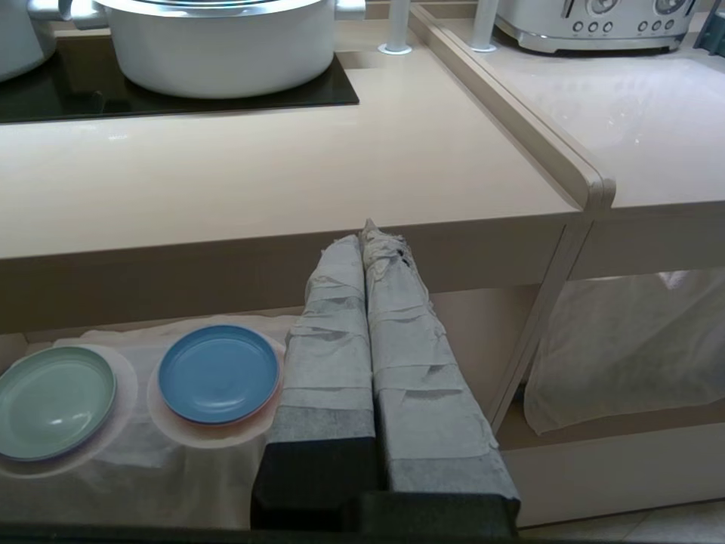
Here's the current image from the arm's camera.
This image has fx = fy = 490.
(1) How much is the distance from the point at (x=570, y=166) to the blue plate near (x=218, y=374), in millimeters? A rough figure will do. Number only.
Solution: 608
(2) Estimate how far from the lens the blue plate near (x=218, y=374) is. Report lengths in millimeters. A rough figure will do. Number only.
Solution: 801
(3) What's the camera's distance to the point at (x=570, y=166), in millimeters? A rough figure will do. Number only.
Solution: 501
(4) I'm trying to figure out if the point at (x=65, y=274) or the point at (x=681, y=165) is closer to the camera. Which?
Solution: point at (x=65, y=274)
(5) So is the point at (x=59, y=109) further from the camera than 400 mm, would you say?
Solution: yes
(6) What's the distance to the point at (x=637, y=315) from the camera position, in millimeters? A rough figure will do. Number only.
Solution: 811
(7) Camera distance of the point at (x=124, y=278), in millimeters? A rough figure will do. Number only.
Solution: 420
(8) The point at (x=114, y=97) is how far from the camera, in millimeters? A rough figure will do. Number only.
Solution: 634
